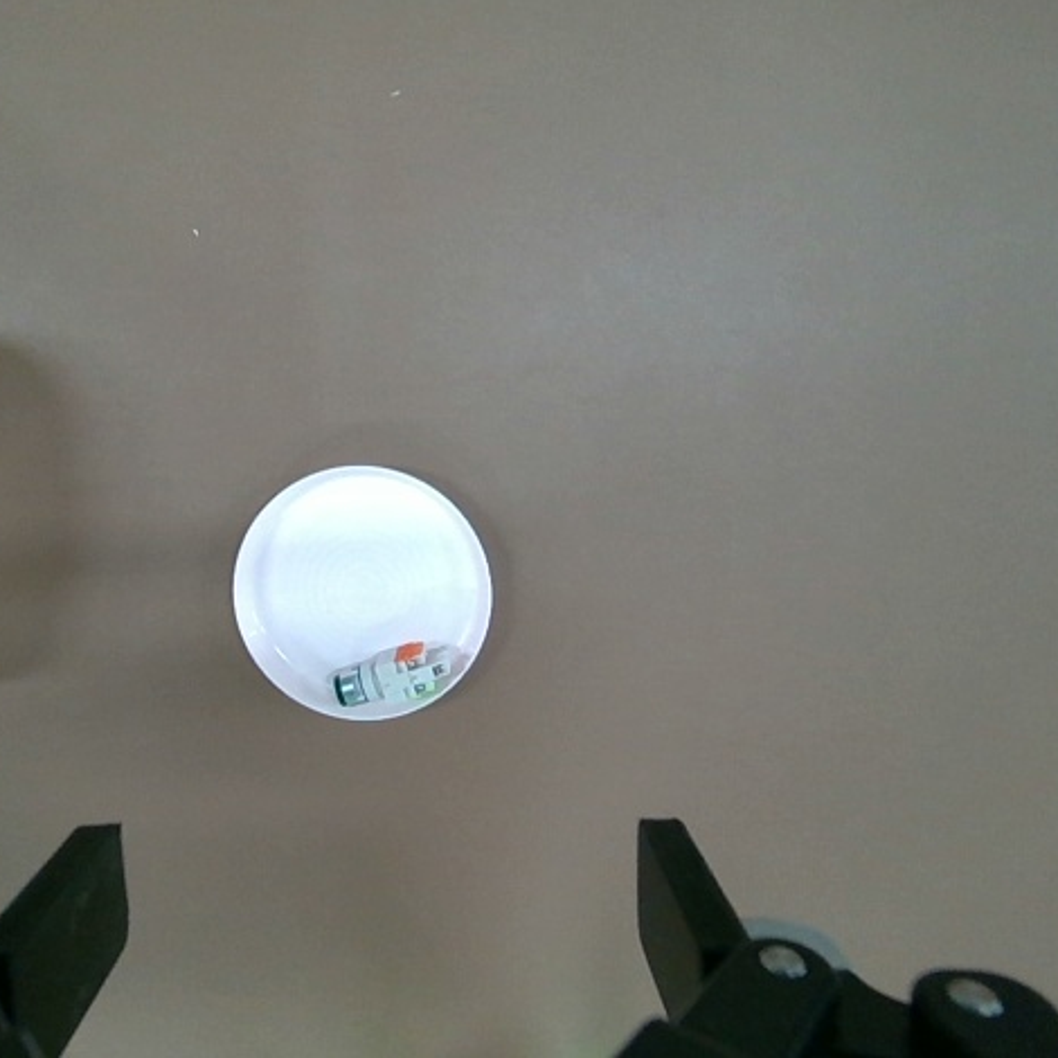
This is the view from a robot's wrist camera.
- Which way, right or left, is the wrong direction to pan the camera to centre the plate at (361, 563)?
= right
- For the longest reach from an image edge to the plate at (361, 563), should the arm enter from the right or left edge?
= right
